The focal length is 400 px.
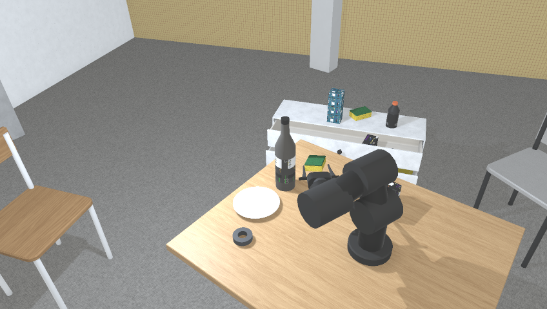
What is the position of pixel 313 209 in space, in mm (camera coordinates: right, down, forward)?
(106, 147, 1070)

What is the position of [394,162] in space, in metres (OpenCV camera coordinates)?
(0.341, 0.023, 1.130)

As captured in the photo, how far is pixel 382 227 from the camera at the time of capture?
1.16 m

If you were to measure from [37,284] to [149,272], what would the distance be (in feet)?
2.04

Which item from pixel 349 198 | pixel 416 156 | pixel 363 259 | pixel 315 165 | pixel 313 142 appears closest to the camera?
pixel 349 198

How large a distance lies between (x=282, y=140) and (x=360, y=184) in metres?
0.40

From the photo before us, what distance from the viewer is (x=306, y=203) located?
42.98 inches

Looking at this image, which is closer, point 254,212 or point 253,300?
point 253,300

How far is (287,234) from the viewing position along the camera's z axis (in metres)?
1.35

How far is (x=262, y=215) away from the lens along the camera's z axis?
4.629 feet

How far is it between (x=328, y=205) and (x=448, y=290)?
1.498 feet

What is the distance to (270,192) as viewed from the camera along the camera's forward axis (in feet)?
4.95

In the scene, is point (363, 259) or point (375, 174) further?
point (363, 259)

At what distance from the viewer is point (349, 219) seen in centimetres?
140.1

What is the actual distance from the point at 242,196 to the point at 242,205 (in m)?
0.04

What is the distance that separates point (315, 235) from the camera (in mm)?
1346

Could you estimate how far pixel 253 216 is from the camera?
55.34 inches
